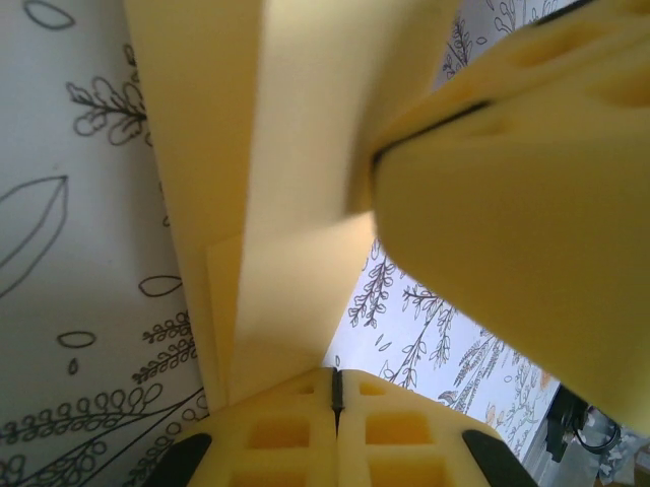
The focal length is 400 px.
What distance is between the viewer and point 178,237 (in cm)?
6.1

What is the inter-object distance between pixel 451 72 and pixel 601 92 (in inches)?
3.13

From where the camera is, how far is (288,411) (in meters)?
0.07

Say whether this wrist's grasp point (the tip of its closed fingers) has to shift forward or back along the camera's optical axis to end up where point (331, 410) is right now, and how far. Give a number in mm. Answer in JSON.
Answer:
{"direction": "back", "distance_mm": 23}

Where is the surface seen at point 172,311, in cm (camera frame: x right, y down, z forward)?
(-2.5, 1.1, 6.3)

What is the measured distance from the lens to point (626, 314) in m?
0.04

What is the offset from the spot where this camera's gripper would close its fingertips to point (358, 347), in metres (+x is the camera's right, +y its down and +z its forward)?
(0.006, -0.007, 0.009)

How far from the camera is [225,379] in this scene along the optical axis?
0.07 meters

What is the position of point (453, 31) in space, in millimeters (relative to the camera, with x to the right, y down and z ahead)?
(34, -57, 105)

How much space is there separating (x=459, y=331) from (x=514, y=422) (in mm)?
133

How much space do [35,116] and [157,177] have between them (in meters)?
0.02

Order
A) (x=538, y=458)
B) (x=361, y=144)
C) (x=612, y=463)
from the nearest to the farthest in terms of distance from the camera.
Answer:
(x=361, y=144), (x=538, y=458), (x=612, y=463)

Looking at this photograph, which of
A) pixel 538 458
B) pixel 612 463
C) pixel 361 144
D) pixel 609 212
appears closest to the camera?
pixel 609 212

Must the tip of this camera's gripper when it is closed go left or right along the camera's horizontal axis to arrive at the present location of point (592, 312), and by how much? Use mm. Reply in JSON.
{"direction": "right", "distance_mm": 23}

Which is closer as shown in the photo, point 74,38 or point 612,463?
point 74,38

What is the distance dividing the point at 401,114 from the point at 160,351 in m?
0.05

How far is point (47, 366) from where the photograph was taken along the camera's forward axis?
0.05 meters

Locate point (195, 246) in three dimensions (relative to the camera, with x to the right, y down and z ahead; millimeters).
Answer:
(-21, 0, 62)

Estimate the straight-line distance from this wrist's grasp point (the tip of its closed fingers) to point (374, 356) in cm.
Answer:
1.9

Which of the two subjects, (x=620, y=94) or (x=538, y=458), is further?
(x=538, y=458)

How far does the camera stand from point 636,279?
3.4cm

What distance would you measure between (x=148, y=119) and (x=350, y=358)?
7.3cm

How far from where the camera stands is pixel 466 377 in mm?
164

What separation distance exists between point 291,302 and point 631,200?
0.05 metres

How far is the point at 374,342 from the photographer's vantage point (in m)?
0.11

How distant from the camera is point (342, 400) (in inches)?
2.91
